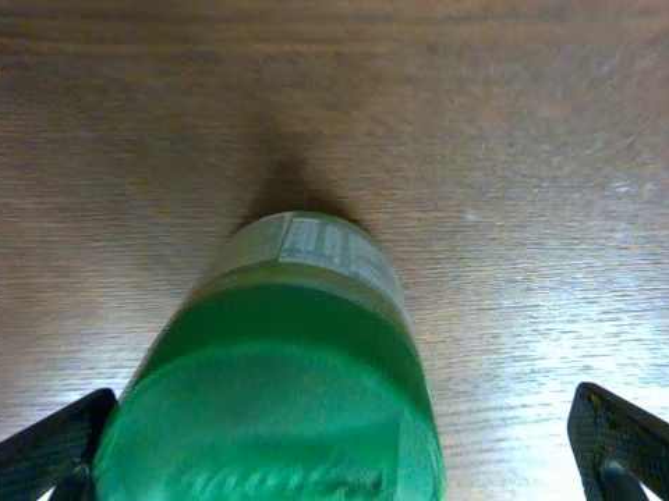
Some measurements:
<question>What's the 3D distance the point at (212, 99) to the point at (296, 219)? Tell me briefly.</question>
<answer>~4.7 centimeters</answer>
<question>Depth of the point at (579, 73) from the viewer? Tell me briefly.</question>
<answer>Roughly 13.7 centimeters.</answer>
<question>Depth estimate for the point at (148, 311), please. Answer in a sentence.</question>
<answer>It's roughly 16.9 centimeters from the lens.</answer>
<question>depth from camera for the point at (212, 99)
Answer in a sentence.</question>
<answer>The depth is 14.3 centimeters.</answer>
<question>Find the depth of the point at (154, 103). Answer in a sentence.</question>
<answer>It's roughly 14.3 centimeters from the lens.</answer>
